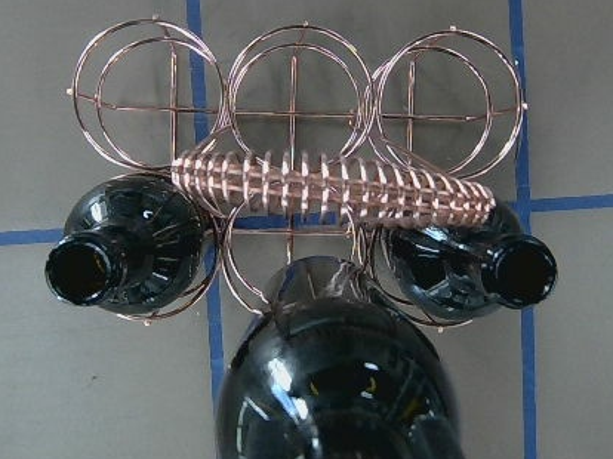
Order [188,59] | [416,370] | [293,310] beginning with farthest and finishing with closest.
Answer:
[188,59]
[293,310]
[416,370]

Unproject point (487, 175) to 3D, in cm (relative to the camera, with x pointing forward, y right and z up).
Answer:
(51.3, 13.6, 4.1)

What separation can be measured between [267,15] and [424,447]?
0.41 metres

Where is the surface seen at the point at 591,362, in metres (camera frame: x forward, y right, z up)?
(0.532, 0.219, -0.102)

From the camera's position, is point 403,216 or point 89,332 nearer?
point 403,216

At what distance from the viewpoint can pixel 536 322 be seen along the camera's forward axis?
52.7 centimetres

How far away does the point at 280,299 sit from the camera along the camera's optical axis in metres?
0.24

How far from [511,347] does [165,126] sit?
31.0cm

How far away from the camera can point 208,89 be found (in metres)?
0.50

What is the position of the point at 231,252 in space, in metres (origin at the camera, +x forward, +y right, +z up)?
(0.508, -0.055, -0.017)

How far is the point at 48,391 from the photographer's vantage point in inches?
20.40

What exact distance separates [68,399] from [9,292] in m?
0.09

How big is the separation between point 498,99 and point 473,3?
7.3 cm

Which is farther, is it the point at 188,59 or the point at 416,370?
the point at 188,59

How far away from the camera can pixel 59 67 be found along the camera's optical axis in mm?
492

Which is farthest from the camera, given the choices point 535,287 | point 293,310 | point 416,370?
point 535,287

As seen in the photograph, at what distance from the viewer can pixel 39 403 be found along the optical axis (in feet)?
1.70

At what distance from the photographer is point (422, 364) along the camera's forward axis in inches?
7.49

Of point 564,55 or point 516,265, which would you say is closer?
point 516,265

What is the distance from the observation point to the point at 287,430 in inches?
6.30

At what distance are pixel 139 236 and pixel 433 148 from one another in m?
0.27

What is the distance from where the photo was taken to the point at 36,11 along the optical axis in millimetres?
487

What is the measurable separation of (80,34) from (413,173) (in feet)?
1.24
